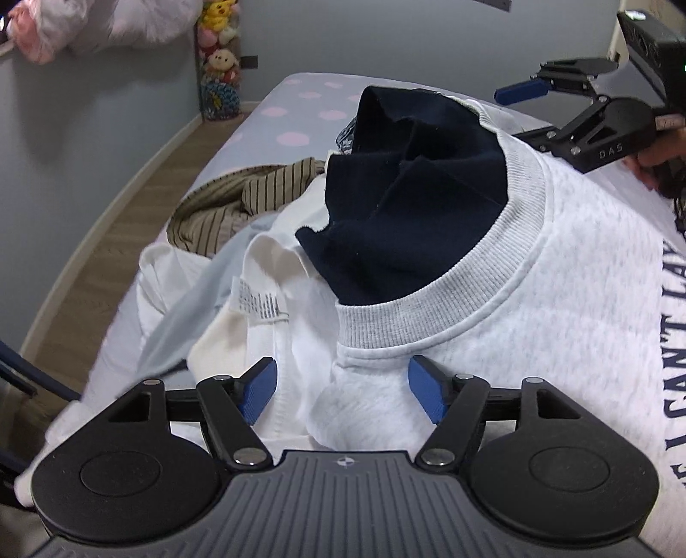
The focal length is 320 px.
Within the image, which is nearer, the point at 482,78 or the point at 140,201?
the point at 140,201

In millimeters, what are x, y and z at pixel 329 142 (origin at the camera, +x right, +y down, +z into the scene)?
(-34, -297, 625)

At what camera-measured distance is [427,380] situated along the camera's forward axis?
10.7cm

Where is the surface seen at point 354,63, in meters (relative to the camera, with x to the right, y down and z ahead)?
(0.049, -1.332, 1.599)

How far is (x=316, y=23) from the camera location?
1.420 meters

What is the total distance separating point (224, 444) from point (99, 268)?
1.205 m

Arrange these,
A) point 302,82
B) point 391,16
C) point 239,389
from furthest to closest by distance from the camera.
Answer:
point 391,16
point 302,82
point 239,389

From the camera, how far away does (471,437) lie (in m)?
0.066

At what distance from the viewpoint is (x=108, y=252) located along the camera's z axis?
946 mm

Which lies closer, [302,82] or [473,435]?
[473,435]

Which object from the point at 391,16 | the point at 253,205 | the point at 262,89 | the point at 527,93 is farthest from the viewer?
the point at 262,89

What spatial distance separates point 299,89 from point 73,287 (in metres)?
1.038

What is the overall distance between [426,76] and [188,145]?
1.451 m

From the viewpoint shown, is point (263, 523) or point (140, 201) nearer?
point (263, 523)

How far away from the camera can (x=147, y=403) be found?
0.253 feet

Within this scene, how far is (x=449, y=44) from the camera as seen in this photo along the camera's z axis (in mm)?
1422

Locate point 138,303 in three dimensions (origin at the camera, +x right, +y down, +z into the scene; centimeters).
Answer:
(-22.2, 2.1, 28.8)

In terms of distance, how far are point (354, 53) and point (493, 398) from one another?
6.681ft

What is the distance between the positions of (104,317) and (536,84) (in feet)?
3.771

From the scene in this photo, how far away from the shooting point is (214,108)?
5.211ft

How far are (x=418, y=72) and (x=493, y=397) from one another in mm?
2030

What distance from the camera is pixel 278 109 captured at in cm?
75.1

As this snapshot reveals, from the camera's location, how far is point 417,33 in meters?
1.404
